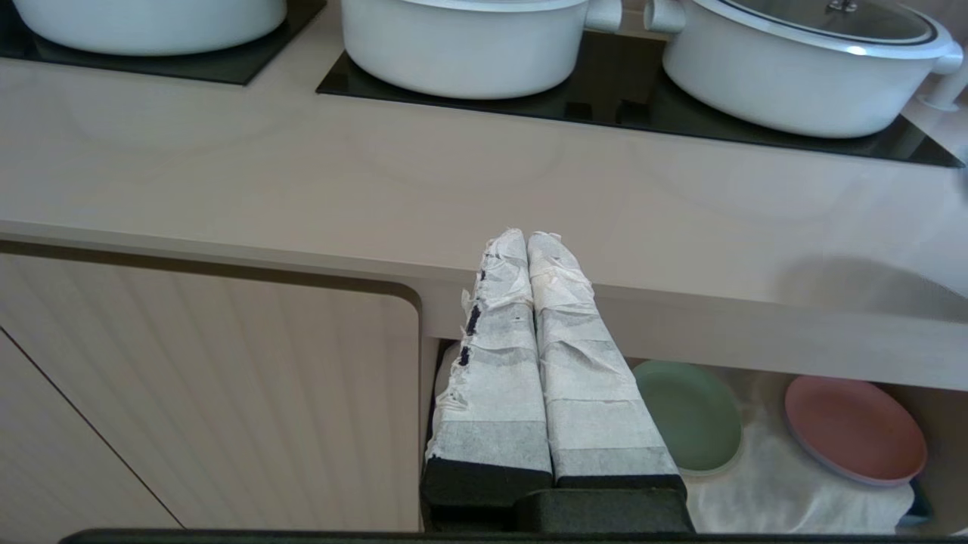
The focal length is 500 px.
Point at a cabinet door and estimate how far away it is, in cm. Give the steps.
Position in the image: (203, 393)
Opposite edges: (58, 386), (416, 421)
Size in the image = √((416 − 58)² + (421 − 386)²) = 360 px
Physical size ≈ 38.2 cm
Depth = focal length × physical size ÷ size in the image = 500 × 38.2 ÷ 360 = 53.1 cm
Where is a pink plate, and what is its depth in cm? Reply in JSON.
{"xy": [855, 426], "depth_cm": 80.8}
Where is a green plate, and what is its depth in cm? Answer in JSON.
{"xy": [692, 416], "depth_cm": 80.5}
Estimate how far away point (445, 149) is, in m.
0.522
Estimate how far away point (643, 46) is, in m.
0.809
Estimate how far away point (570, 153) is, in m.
0.541
